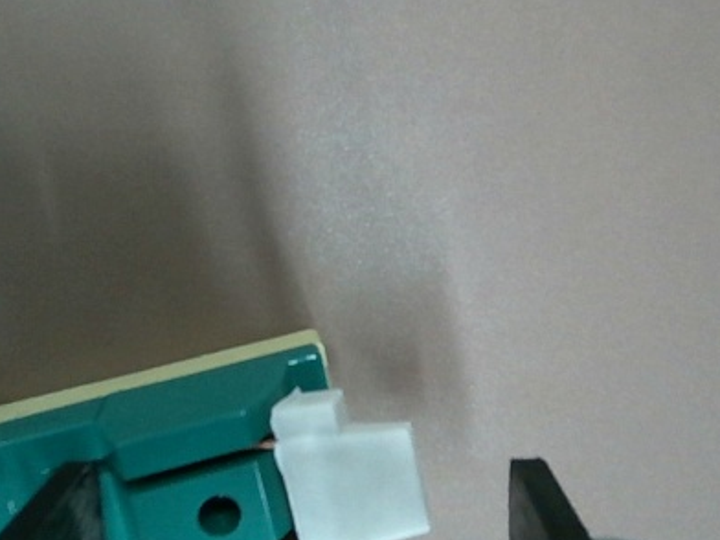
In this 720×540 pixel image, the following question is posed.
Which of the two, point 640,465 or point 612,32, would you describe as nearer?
point 612,32

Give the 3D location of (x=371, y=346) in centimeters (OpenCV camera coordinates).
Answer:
(0.3, 2.1, 19.7)

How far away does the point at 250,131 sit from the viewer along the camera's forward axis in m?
0.183

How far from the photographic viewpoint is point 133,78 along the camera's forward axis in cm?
17.6

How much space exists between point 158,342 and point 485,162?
0.329 ft

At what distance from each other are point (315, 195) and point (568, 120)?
7.4 centimetres

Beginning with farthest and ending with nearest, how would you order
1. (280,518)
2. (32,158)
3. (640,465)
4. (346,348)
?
(640,465), (346,348), (32,158), (280,518)

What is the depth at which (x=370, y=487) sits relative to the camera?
144 mm

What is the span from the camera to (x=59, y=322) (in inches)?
7.12

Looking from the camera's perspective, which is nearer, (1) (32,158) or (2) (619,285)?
(1) (32,158)

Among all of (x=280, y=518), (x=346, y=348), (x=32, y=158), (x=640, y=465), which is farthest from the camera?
(x=640, y=465)

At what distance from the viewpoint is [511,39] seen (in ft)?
0.629

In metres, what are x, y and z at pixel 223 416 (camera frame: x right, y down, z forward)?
(-0.028, 0.030, 0.148)

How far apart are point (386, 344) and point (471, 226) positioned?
0.040m

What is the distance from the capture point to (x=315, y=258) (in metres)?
0.190

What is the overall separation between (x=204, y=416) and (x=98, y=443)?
0.090 feet

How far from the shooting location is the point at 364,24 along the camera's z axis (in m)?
0.184

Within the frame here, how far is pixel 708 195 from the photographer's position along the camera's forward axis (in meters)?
0.209

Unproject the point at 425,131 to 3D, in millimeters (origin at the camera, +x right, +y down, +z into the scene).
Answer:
(18, -38, 191)

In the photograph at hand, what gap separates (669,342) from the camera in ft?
0.698

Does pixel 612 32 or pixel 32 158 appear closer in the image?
pixel 32 158

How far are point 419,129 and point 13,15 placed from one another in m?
0.106

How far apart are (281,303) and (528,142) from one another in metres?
0.081
